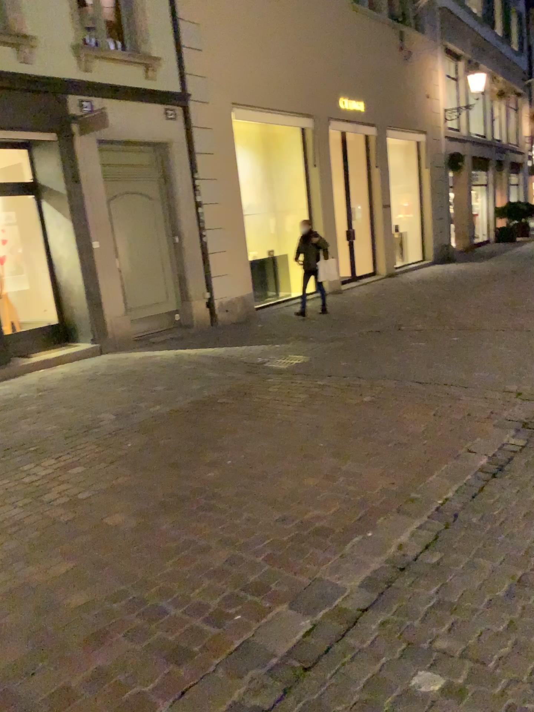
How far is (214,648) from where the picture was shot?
78.7 inches

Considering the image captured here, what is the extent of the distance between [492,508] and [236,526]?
1.21m

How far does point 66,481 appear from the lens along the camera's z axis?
3.60 metres

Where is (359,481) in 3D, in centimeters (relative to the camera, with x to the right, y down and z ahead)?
(51, 72, 320)

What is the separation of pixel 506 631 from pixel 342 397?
2.79 m

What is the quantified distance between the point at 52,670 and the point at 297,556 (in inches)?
40.3

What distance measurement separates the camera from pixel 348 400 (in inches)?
180

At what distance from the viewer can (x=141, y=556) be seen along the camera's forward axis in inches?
103

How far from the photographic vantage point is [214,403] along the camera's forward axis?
495 centimetres

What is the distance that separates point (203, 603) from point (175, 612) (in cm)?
11

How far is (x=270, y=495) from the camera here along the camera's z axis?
312 centimetres

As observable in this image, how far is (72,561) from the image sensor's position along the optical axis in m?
2.64

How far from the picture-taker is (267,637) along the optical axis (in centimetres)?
203

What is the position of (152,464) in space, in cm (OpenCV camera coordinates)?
(-71, 74, 372)

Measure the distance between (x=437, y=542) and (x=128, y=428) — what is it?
8.87 ft

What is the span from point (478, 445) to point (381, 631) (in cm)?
184

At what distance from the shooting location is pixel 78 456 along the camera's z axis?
4020 mm

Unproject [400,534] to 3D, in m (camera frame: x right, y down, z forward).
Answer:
(0.60, 0.83, 2.62)
